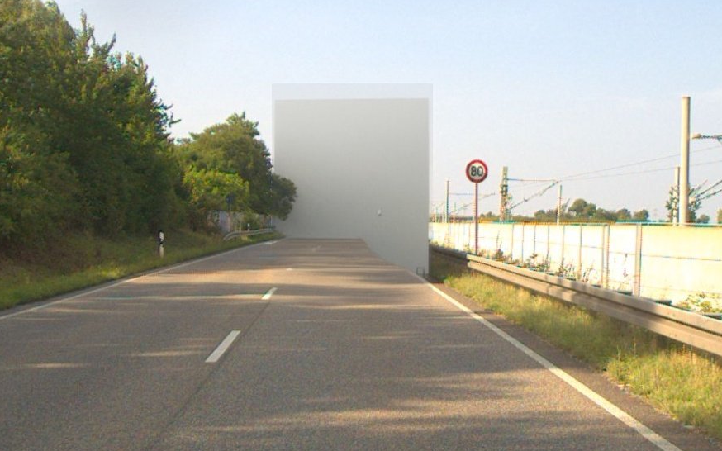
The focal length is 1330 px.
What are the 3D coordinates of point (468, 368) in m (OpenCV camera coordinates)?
(1.17, 1.48, 14.44)

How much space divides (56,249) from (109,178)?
1557cm

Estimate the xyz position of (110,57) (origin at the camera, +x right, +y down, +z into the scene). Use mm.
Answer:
(-10477, -6700, 55786)

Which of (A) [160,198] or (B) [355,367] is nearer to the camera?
(B) [355,367]

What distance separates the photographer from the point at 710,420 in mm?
10330

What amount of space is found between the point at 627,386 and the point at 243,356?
4.65 meters

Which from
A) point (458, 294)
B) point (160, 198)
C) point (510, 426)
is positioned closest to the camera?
point (510, 426)

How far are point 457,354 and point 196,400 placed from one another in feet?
17.0

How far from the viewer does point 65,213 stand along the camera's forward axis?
46212 mm

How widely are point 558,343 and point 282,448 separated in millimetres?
8196

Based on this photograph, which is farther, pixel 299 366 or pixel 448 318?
pixel 448 318

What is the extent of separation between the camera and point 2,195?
3599 centimetres

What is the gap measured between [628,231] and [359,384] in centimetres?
3600

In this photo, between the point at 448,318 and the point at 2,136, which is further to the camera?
the point at 2,136

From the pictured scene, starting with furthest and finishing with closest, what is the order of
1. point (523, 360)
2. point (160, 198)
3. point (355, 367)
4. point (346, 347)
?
point (160, 198), point (346, 347), point (523, 360), point (355, 367)

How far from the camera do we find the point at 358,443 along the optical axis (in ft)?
30.9

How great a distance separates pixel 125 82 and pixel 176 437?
59.1 meters

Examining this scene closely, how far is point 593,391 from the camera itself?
41.2 ft

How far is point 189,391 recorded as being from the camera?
12071 mm

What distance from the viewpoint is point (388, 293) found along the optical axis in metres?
30.0

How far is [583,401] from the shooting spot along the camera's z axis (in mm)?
11854

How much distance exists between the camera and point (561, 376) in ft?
45.2

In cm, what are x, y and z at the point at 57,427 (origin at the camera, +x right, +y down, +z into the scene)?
(-225, 143, 990)
